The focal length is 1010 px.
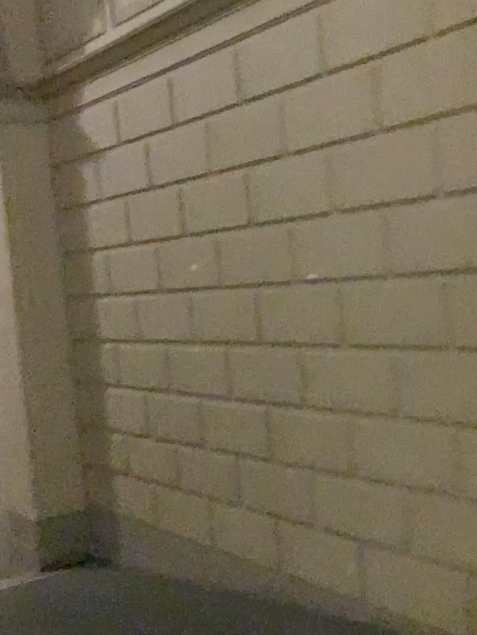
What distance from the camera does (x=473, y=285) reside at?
11.5 ft

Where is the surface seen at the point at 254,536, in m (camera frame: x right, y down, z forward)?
(0.08, 1.08, 4.95)

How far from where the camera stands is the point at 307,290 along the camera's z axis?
4376 millimetres

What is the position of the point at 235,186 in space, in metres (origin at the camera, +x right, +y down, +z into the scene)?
(-0.01, -0.62, 4.79)

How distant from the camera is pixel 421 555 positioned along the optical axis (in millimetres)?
3870

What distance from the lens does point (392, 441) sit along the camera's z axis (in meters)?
3.96

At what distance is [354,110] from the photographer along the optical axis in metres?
3.99

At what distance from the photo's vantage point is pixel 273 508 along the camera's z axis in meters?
4.77

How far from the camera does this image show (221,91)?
483 cm

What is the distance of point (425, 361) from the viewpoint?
148 inches

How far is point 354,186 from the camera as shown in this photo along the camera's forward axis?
159 inches
